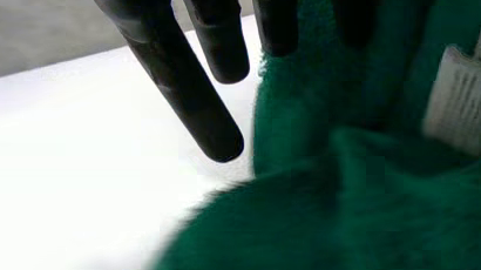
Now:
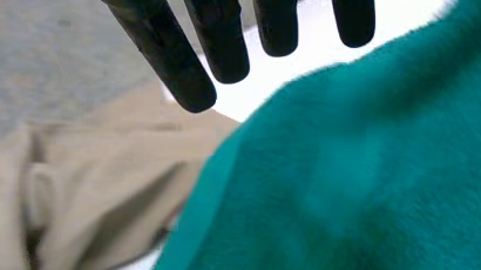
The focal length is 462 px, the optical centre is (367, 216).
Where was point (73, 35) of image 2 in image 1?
out of view
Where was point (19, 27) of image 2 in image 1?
out of view
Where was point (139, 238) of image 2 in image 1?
out of view
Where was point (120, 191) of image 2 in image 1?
out of view
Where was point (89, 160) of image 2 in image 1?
out of view
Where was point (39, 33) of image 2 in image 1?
out of view
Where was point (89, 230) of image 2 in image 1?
out of view
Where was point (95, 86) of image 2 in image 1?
out of view
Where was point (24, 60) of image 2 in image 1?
out of view
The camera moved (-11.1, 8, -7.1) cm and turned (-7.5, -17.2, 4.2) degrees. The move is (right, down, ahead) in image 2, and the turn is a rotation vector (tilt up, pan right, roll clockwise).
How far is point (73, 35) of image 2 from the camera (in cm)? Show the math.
Same point in image 1: out of view, so can't triangulate
Depth ≈ 53.9 cm
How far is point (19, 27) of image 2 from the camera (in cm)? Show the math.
Same point in image 1: out of view, so can't triangulate
Depth ≈ 50.8 cm
